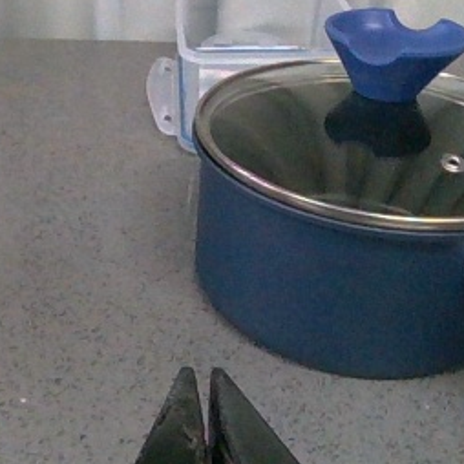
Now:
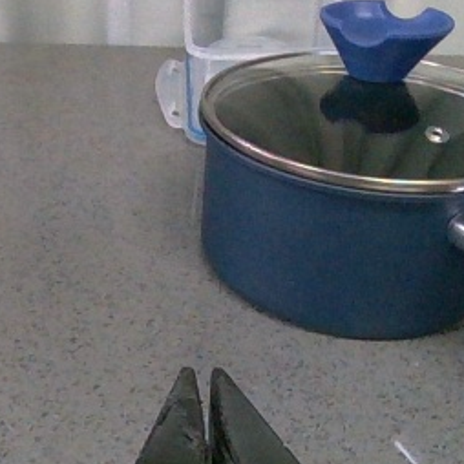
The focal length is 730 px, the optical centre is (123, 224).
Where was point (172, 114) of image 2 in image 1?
[164, 119]
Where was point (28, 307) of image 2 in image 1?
[9, 343]
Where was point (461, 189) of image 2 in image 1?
out of view
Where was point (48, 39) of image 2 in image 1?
[34, 33]
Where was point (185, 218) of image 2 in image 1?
[178, 237]
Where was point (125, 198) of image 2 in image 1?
[114, 214]
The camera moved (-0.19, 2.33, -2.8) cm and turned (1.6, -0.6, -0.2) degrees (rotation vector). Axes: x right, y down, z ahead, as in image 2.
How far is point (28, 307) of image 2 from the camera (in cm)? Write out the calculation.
In image 1: (9, 343)
Lens distortion: small
Corrected for the turn = (9, 343) rotated by (-1.6, 0.6, 0.2) degrees = (16, 363)
Disparity in y = 363 − 307 = 56 px
Pixels from centre = 363 − 224 = 139 px
Depth = (focal length × move down − pixels from centre × move ahead) ÷ disparity = (730 × 2.33 − 139 × (-2.8)) ÷ 56 = (1700.9 − (-389.2)) ÷ 56 = 2090.1 ÷ 56 = 37.3 cm
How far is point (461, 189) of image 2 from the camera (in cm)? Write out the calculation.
In image 1: out of view, so can't triangulate
Depth by eye ≈ 30.2 cm
